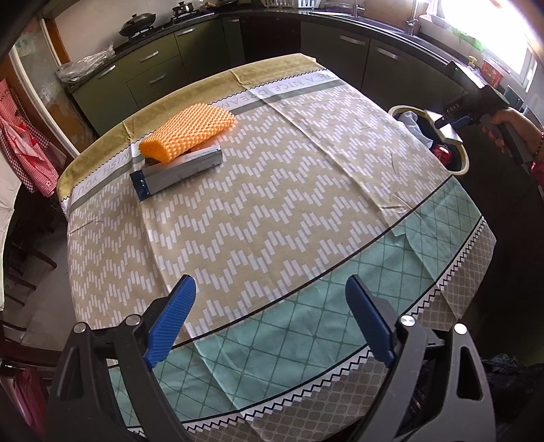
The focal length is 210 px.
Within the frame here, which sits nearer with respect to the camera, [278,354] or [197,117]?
[278,354]

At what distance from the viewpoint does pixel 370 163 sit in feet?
0.80

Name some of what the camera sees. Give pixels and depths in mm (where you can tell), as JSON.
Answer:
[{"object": "orange sponge", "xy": [190, 131], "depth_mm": 230}, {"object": "chevron cloth", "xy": [272, 190], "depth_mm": 233}, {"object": "red can", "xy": [440, 153], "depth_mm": 353}, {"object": "bin", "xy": [462, 163]}, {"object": "grey-blue packet", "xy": [177, 172], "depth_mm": 235}]

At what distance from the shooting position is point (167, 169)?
22.7cm

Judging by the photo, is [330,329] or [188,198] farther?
[188,198]

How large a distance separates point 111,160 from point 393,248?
46.0 centimetres

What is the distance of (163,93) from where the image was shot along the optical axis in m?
1.28

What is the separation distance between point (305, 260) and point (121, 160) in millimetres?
338

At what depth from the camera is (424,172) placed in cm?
23.5

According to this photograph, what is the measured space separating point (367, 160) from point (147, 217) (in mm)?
291

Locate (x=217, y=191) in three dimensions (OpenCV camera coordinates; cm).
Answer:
(-6.2, -3.7, 23.8)

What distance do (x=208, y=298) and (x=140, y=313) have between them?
84 mm

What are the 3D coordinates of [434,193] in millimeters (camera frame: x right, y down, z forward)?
(222, -39, 218)

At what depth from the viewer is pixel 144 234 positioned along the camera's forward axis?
0.22 metres

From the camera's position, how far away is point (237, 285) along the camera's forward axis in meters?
0.19

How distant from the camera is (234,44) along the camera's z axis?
1161 millimetres

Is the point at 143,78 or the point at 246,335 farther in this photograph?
the point at 143,78

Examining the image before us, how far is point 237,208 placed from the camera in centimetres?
22.6
